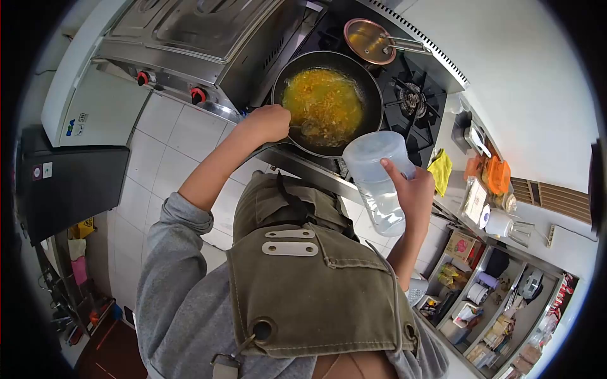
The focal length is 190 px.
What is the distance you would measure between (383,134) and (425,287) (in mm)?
1608

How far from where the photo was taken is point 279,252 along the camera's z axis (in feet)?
0.68

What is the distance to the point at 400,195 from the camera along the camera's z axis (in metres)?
0.28

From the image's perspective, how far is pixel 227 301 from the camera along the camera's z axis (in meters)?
0.15

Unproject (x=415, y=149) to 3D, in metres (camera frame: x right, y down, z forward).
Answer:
(0.388, -0.137, 0.615)

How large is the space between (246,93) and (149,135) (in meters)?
1.02

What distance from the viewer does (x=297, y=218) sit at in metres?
0.39

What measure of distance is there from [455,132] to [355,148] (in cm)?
79.1

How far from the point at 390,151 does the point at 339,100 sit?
10.62 inches

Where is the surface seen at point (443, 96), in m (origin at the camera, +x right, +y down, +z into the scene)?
(0.576, -0.389, 0.602)

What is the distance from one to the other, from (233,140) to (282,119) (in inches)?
3.58

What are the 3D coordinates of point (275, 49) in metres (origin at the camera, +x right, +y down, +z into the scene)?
(-0.095, -0.408, 0.461)

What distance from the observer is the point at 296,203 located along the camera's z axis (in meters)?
0.39

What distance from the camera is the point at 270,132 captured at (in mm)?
300

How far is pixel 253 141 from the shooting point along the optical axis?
0.956ft

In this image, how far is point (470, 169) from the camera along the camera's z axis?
0.91m

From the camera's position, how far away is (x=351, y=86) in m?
0.49

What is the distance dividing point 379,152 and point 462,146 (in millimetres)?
862
